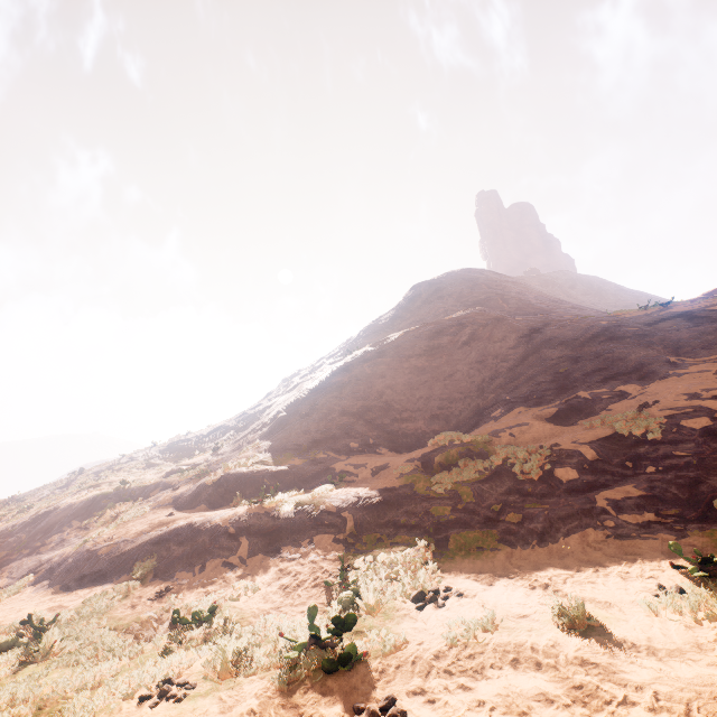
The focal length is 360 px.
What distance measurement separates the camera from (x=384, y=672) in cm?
427

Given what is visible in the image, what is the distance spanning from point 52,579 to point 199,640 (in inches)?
397

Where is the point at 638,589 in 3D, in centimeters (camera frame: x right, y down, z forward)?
(385, 318, 493)

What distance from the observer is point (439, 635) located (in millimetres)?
4816

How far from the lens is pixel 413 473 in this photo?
413 inches

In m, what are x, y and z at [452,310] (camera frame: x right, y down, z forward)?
(8.21, -4.18, 31.45)

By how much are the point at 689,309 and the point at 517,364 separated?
6.93 meters

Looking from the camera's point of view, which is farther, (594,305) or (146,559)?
(594,305)

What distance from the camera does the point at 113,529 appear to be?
46.9 ft

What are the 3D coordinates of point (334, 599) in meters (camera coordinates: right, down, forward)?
(-0.45, 4.50, 6.68)

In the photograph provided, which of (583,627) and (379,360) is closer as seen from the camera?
(583,627)

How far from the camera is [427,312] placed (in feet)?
112

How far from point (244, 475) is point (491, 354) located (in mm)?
12802

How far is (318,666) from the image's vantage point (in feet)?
15.3

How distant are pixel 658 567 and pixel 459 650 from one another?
341 cm

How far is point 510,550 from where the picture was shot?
699cm

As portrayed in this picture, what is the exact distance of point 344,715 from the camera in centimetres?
361

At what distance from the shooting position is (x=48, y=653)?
682cm

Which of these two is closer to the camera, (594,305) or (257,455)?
(257,455)

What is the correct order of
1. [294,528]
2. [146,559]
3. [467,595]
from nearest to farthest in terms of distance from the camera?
[467,595] → [294,528] → [146,559]

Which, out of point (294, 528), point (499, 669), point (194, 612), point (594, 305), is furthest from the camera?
point (594, 305)

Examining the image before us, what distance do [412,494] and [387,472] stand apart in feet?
7.05

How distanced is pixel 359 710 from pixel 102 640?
19.4 ft
